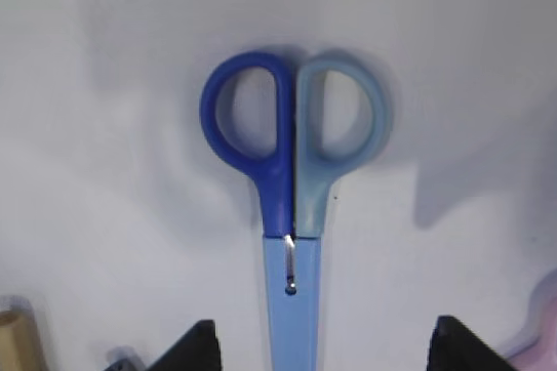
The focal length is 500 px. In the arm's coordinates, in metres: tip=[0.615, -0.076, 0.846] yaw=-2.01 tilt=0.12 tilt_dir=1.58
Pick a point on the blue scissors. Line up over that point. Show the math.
Blue scissors: at (291, 205)
Going straight down, the gripper lands at: (334, 238)
Offset right in the image ~ -0.014 m
Offset up in the image ~ 0.013 m
Image right, in the arm's axes = (cos(yaw), sin(yaw)) = (cos(-2.01), sin(-2.01)) = (-0.425, -0.905)
Image up, in the arm's axes = (-sin(yaw), cos(yaw)) = (0.905, -0.425)
Move = offset right * image right + offset up * image up = -0.014 * (-0.425, -0.905) + 0.013 * (0.905, -0.425) = (0.018, 0.007) m
Target = tip + move = (0.615, -0.076) + (0.018, 0.007) = (0.633, -0.069) m
Distance to move = sqrt(0.018**2 + 0.007**2) = 0.019 m
Already lined up (within 0.02 m)? 0.019 < 0.02, so yes
